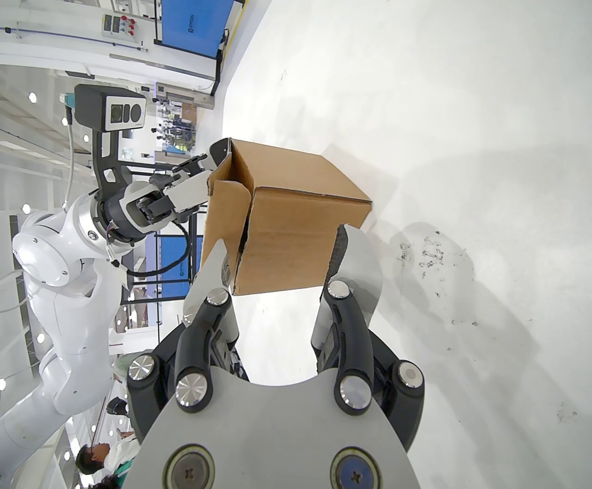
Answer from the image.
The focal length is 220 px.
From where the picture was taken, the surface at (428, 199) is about 4.3 inches away.
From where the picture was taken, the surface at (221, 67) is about 143.9 inches away.
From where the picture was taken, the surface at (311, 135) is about 8.3 inches away.
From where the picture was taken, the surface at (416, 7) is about 4.2 inches away.
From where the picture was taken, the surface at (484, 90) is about 3.3 inches away.
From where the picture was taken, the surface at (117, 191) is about 9.6 inches away.
